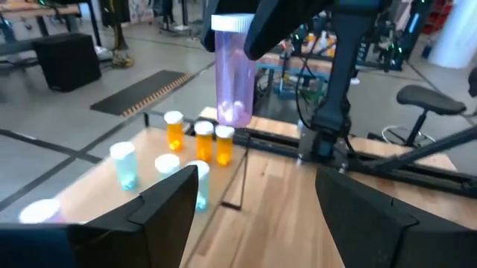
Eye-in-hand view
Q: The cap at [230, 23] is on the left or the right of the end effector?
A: left
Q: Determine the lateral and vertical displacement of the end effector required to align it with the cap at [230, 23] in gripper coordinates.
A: 1.5cm to the left / 6.7cm up
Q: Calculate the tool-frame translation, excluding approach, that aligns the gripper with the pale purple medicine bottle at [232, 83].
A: 1.4cm to the left / 3.7cm up
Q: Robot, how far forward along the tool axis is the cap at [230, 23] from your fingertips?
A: 3.1cm
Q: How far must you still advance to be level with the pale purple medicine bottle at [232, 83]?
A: 3.8cm
